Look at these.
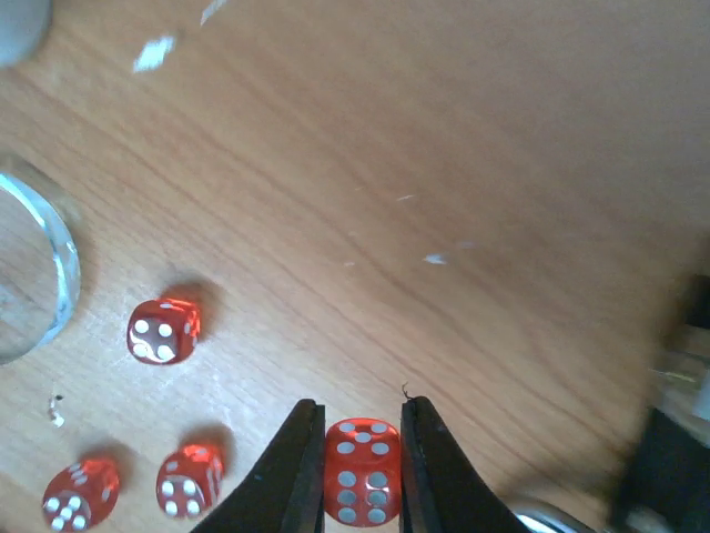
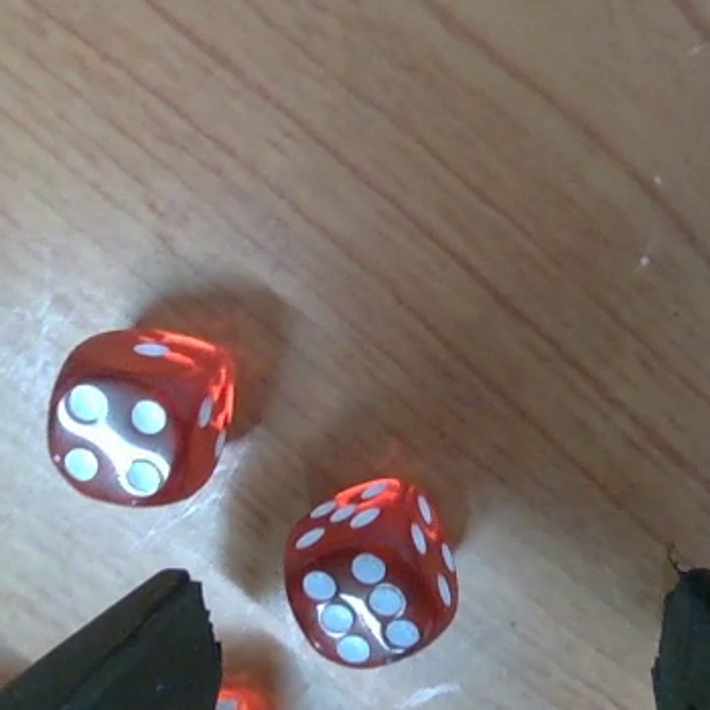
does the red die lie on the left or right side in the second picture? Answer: left
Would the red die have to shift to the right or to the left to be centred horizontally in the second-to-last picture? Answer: right
